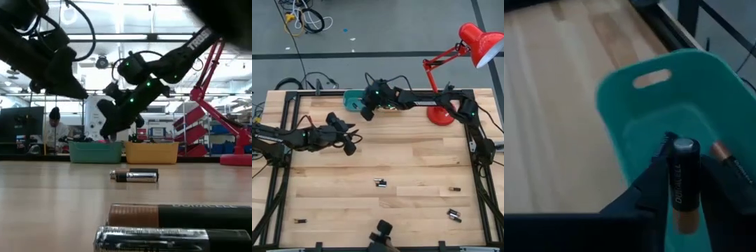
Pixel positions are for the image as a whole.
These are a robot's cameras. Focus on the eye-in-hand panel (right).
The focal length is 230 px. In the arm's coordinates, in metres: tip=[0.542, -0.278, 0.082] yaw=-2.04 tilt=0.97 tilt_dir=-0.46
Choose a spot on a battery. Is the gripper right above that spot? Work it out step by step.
Battery: at (684, 183)
Going straight down, the gripper lands at: (680, 165)
Offset right in the picture ≈ 0.001 m
Offset up in the picture ≈ -0.012 m
Picture right, in the arm's axes = (cos(yaw), sin(yaw)) = (cos(-2.04), sin(-2.04)) = (-0.452, -0.892)
Picture up, in the arm's axes = (-sin(yaw), cos(yaw)) = (0.892, -0.452)
Move = offset right × picture right + offset up × picture up = 0.001 × (-0.452, -0.892) + (-0.012) × (0.892, -0.452) = (-0.011, 0.005) m
New position = tip + move = (0.542, -0.278) + (-0.011, 0.005) = (0.531, -0.273) m
Length of the move = √((-0.011)² + 0.005²) = 0.012 m
Lined up (within 0.02 m)? 0.012 < 0.02, so yes
